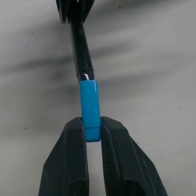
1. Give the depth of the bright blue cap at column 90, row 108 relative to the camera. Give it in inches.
3.9 in
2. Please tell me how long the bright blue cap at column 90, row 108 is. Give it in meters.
0.034 m
